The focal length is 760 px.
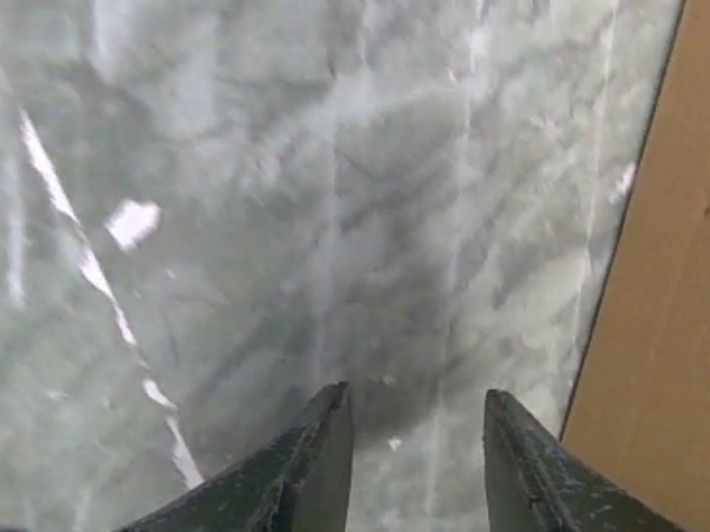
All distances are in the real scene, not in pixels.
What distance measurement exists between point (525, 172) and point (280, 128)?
0.055 metres

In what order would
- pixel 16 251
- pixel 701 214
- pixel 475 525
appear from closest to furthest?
1. pixel 16 251
2. pixel 701 214
3. pixel 475 525

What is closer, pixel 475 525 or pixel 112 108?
pixel 112 108

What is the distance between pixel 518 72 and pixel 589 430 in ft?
0.270

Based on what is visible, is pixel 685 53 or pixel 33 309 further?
pixel 685 53

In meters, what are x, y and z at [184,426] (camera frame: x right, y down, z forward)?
(-0.032, 0.031, 0.144)

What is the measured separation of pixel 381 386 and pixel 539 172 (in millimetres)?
58

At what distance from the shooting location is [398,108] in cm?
14.9

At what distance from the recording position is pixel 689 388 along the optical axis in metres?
0.144

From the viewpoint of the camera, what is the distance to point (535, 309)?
17.0 centimetres

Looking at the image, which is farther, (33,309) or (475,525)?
(475,525)

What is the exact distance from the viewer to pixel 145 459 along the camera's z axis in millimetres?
143

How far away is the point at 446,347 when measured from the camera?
16.3 cm

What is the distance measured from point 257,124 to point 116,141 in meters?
0.024

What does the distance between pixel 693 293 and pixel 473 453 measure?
6.1 centimetres

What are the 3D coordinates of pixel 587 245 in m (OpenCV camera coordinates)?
(0.054, -0.005, 0.172)

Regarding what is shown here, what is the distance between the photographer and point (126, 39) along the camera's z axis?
0.129 metres

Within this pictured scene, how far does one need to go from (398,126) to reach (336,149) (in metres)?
0.014

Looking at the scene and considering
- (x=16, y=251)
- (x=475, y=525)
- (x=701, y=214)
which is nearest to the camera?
(x=16, y=251)

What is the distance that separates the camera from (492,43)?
154 mm

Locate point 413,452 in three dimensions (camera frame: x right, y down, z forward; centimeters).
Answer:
(1.3, 4.1, 16.5)

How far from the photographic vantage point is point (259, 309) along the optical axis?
0.478 ft

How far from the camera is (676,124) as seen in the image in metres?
0.163
